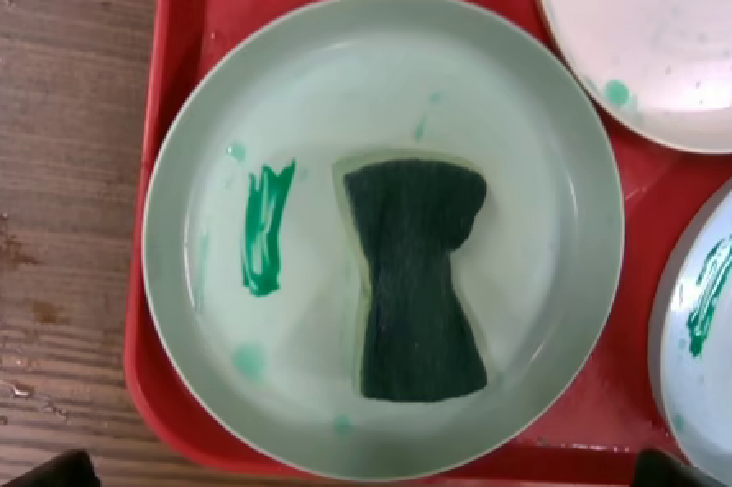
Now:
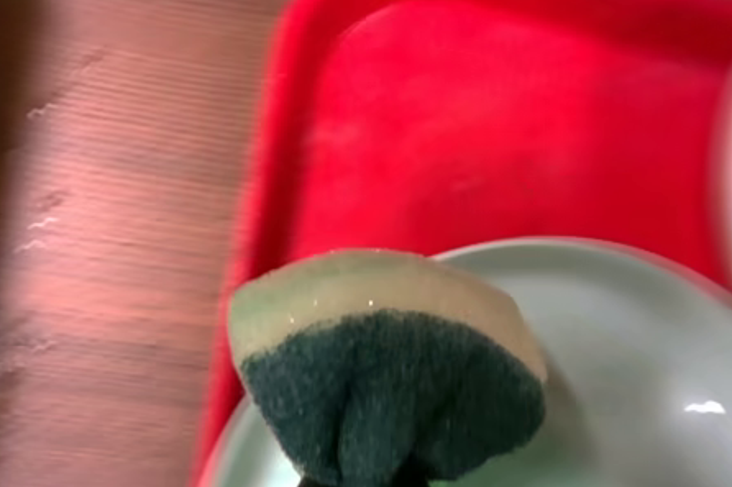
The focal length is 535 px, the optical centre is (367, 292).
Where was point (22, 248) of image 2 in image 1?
out of view
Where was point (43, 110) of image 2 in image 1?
out of view
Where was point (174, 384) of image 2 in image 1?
[125, 41]
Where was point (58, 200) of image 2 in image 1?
out of view
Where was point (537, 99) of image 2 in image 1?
out of view
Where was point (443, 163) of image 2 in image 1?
out of view
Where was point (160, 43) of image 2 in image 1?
out of view
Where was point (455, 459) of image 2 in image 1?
on the gripper
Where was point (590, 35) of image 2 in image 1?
out of view
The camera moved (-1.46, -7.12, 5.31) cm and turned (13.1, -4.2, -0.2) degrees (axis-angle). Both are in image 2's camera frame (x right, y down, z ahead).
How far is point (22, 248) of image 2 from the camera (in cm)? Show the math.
Match in image 1: out of view, so can't triangulate
Estimated depth ≈ 15.2 cm
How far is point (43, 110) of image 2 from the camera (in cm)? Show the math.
Match in image 1: out of view, so can't triangulate
Estimated depth ≈ 15.3 cm
